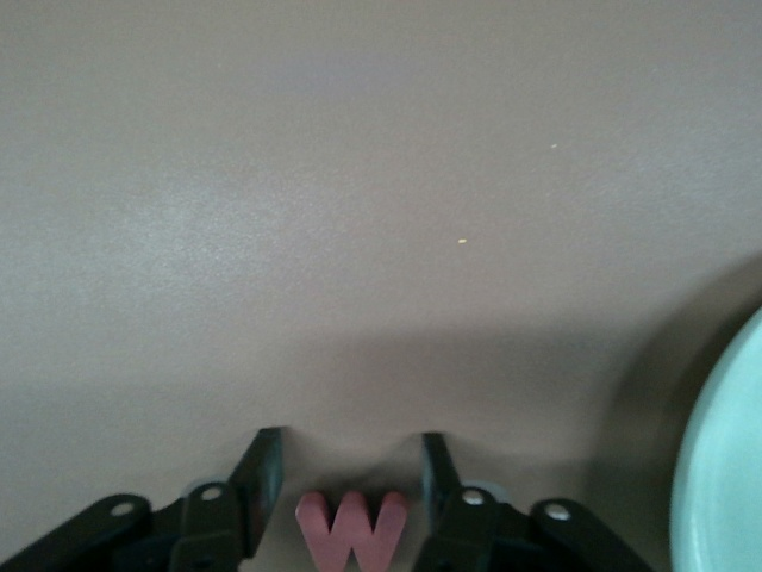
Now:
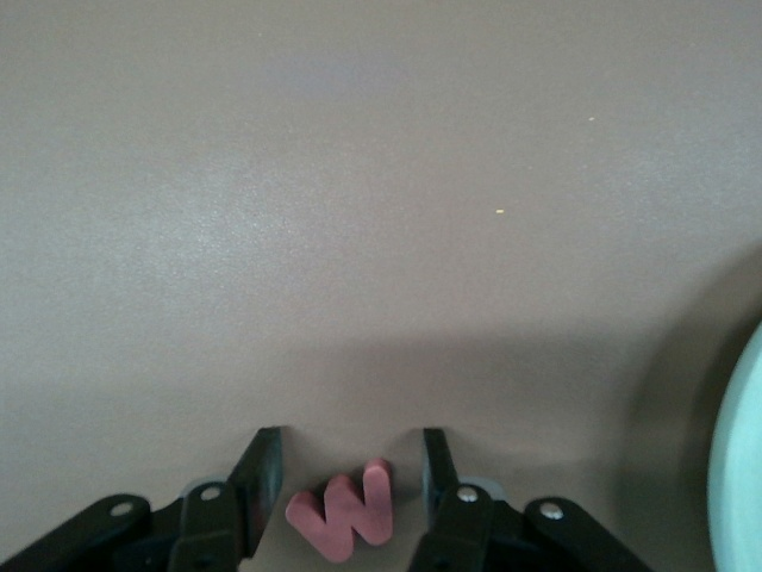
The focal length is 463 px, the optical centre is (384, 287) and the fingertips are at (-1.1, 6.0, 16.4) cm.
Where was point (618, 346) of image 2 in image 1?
[603, 347]
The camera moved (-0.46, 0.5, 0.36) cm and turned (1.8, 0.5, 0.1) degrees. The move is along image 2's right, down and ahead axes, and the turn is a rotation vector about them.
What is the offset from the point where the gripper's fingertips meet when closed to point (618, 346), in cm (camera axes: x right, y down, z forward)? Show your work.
Same point in image 1: (603, 347)
Lens distortion: small
Corrected for the turn = (603, 347) rotated by (-1.8, -0.5, -0.1) degrees = (599, 361)
Shift in x = 599 - 618 = -19 px
Pixels from centre = 599 - 384 = 215 px
Depth = (focal length * move right - pixels from centre * move ahead) / shift = (463 * (-0.46) - 215 * 0.36) / (-19) = (-212.98 - 77.4) / (-19) = -290.38 / (-19) = 15.3 cm
Right of the camera = (x - centre x) * depth / focal length = (618 - 384) * 15.3 / 463 = 7.7 cm
Down from the camera = (y - centre y) * depth / focal length = (346 - 287) * 15.3 / 463 = 1.9 cm
Offset = (right, down, depth) - fingertips = (7.7, 1.9, 15.3) - (-1.1, 6.0, 16.4) = (8.8, -4.1, -1.1) cm
Is that point where the fingertips would close? no
